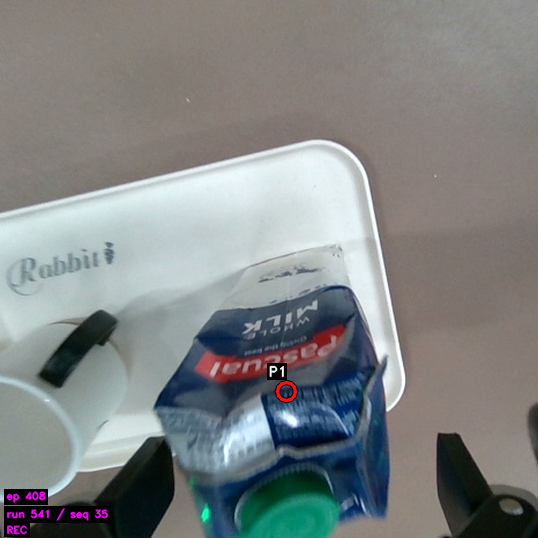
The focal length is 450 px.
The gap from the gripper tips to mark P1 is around 1.7 in.
